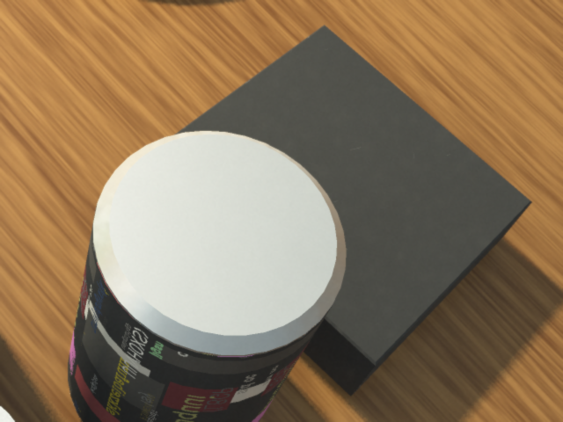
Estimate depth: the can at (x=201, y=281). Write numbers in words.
twenty-nine centimetres
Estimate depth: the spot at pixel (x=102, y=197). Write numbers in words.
thirty centimetres
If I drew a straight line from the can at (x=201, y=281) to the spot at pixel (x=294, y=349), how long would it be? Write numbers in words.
three centimetres
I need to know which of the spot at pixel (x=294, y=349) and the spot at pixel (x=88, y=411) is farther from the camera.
the spot at pixel (x=88, y=411)
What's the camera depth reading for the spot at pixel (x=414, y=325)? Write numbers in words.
forty centimetres
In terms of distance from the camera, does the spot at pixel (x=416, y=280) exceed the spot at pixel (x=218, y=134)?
yes
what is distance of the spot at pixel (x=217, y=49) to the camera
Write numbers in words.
forty-eight centimetres
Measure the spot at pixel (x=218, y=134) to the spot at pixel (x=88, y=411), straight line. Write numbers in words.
eleven centimetres
